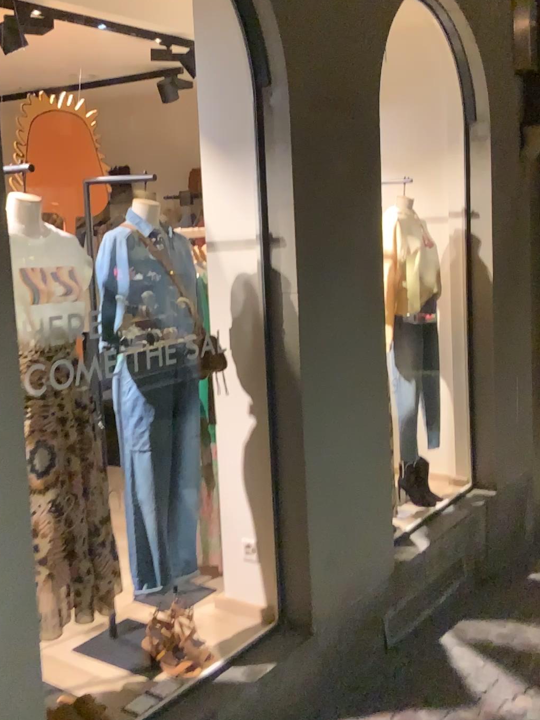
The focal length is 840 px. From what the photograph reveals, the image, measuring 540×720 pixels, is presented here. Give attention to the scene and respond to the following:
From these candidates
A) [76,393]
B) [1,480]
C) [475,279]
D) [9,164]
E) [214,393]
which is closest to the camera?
[1,480]

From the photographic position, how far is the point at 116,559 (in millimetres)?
2660

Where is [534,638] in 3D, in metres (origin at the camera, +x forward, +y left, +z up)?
(3.85, -1.18, -1.24)

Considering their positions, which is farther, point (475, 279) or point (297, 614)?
point (475, 279)

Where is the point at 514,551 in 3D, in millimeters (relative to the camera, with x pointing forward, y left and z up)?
(4950, -1409, -1100)

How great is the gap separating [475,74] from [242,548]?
8.92ft

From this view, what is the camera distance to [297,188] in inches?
122

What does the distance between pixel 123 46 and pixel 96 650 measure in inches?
101

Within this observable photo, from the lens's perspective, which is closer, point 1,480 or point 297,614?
point 1,480

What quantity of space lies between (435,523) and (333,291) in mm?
1547

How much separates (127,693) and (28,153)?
177 cm

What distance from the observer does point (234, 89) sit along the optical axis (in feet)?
10.0

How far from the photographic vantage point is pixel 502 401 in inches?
190

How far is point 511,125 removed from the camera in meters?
4.75

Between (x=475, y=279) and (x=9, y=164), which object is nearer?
(x=9, y=164)

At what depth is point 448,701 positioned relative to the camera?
3298 millimetres

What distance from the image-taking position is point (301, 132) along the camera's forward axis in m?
3.07

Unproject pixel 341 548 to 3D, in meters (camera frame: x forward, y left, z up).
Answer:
(3.34, -0.28, -0.73)

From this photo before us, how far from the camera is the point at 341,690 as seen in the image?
3.37m

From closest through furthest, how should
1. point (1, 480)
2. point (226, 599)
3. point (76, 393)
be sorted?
point (1, 480)
point (76, 393)
point (226, 599)

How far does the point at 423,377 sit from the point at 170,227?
7.49ft

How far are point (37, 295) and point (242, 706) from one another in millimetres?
1575

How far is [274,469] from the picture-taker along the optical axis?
10.6 ft
